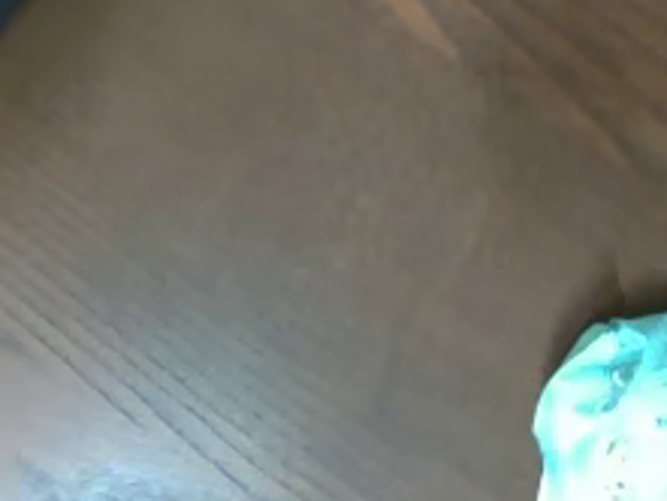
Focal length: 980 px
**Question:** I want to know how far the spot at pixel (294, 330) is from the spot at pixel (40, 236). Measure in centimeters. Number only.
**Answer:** 10.4

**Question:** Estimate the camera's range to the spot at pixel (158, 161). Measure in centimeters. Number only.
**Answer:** 37.4

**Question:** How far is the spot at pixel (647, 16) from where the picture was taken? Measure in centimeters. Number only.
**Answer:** 37.0

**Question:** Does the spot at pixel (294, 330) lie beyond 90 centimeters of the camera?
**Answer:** no

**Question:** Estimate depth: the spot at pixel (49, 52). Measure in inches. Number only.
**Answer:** 14.8

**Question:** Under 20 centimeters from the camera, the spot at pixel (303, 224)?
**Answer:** no

